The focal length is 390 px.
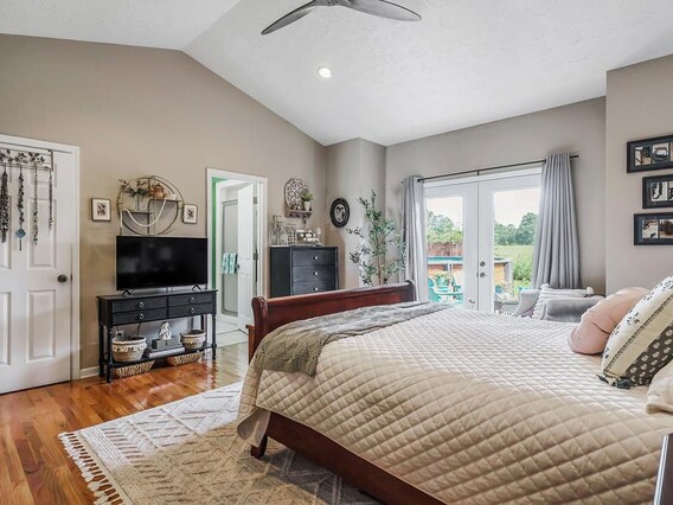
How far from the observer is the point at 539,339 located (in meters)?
2.09

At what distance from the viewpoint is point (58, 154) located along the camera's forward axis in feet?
11.9

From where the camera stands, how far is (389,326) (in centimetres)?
232

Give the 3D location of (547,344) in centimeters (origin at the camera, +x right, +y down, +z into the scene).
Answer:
(109, 47, 198)

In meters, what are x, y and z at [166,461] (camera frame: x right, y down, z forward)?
(-0.96, 1.18, 2.22)

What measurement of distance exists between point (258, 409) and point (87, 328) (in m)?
2.61

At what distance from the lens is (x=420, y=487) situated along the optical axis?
1.50 metres

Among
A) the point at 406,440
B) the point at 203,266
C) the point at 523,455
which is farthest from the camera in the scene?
the point at 203,266

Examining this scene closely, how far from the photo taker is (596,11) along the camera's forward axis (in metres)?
2.87

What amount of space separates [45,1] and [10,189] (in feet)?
5.08

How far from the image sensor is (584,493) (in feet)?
3.72

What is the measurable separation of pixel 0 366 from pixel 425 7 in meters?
4.66

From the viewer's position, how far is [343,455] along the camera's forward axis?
5.86 ft

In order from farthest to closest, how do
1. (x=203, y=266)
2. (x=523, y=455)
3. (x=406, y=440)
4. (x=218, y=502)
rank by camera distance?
(x=203, y=266) → (x=218, y=502) → (x=406, y=440) → (x=523, y=455)

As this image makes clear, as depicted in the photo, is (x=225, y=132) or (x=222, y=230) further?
(x=222, y=230)

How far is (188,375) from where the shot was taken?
3.80 m

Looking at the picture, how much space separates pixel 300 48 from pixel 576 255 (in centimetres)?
350

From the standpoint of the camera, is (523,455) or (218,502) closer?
(523,455)

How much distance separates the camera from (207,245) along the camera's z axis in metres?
4.45

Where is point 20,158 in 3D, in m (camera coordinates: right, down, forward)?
(-2.75, -0.82, 3.44)

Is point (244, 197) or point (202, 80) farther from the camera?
point (244, 197)

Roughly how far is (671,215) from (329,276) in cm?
367

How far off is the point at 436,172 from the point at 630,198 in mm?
2263
